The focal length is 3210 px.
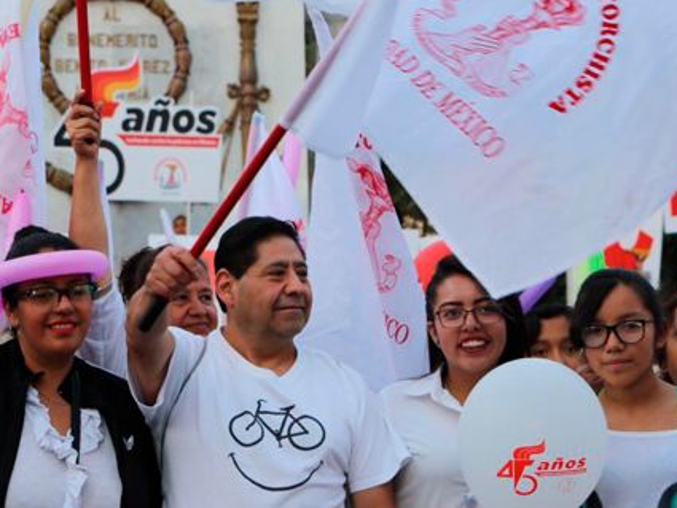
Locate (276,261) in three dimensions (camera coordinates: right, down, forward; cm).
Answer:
(-16, 2, 837)

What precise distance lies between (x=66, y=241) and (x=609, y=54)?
1.48 meters

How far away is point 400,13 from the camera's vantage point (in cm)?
815

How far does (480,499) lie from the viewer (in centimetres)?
806

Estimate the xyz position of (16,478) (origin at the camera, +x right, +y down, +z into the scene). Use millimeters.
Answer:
(-773, 539, 7697)

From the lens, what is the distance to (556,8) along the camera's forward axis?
790 cm

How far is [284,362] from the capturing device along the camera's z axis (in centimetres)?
839

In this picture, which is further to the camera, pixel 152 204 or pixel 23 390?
pixel 152 204

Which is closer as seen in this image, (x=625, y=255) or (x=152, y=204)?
(x=625, y=255)

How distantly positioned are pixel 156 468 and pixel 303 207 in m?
18.1

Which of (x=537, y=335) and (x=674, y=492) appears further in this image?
(x=537, y=335)

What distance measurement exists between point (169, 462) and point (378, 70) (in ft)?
4.03

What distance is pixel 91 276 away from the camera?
8126 millimetres

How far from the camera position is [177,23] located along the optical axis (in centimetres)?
2664

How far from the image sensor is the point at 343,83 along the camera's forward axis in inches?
296

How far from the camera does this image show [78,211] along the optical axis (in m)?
8.44

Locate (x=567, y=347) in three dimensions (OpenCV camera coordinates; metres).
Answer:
(0.78, 0.32, 10.86)

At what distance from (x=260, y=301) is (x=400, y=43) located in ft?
2.54

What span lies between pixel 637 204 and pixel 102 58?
759 inches

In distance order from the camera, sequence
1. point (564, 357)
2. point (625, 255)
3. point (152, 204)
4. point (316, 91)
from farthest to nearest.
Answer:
1. point (152, 204)
2. point (625, 255)
3. point (564, 357)
4. point (316, 91)

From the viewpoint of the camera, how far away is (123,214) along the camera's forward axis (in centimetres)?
2653

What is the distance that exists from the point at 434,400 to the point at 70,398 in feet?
4.14

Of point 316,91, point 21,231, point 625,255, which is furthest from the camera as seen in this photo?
point 625,255
